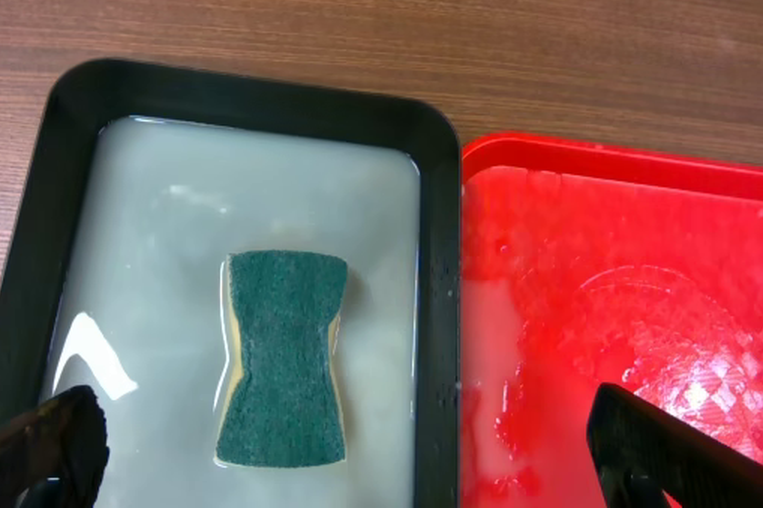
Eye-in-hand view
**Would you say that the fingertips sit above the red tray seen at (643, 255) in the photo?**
No

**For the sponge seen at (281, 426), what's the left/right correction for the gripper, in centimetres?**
Left: 2.6 centimetres

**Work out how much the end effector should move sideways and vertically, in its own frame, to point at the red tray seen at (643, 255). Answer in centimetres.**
Right: 17.0 centimetres, then down: 5.7 centimetres

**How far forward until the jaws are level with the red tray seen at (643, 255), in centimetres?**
Around 17.3 centimetres

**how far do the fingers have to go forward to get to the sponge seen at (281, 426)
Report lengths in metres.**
Around 0.073 metres

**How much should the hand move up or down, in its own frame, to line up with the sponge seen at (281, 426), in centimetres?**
Down: 8.2 centimetres

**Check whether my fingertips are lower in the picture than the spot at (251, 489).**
No

